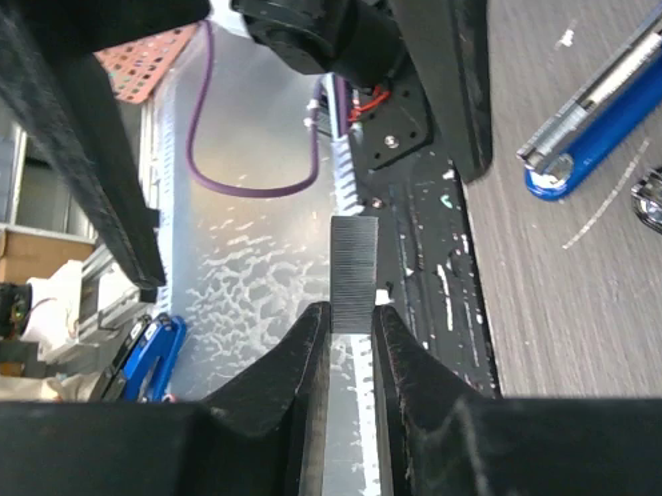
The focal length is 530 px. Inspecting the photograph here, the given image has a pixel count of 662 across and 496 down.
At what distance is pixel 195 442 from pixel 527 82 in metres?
0.38

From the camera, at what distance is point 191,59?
81.6 cm

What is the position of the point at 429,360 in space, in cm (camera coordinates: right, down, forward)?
(1.8, 2.1, 9.8)

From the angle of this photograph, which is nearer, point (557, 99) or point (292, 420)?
point (292, 420)

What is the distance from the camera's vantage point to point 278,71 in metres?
0.61

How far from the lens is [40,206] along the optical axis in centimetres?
352.2

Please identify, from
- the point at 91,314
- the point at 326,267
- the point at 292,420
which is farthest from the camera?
the point at 91,314

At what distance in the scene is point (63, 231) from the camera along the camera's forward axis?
354.6 centimetres

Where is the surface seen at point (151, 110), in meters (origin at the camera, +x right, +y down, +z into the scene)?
(-0.303, -0.234, 0.904)

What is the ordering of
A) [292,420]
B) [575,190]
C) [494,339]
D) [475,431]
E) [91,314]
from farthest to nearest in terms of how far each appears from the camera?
[91,314] > [494,339] > [575,190] > [292,420] > [475,431]

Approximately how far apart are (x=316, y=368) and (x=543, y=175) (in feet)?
0.91

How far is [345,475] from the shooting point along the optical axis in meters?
0.42

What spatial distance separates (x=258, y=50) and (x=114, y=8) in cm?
54.6

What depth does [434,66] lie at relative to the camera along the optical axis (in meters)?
0.14

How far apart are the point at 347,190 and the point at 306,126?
4.37 inches

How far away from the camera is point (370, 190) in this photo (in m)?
0.46

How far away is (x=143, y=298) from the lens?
2.427 ft

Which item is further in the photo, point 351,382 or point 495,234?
point 351,382

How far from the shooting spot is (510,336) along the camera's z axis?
33.8 centimetres

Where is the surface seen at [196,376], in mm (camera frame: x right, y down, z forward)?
(-160, 154, 635)

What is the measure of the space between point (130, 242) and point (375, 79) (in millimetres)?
360

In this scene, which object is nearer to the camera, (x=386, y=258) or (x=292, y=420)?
(x=292, y=420)

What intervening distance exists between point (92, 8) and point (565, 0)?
0.32 metres
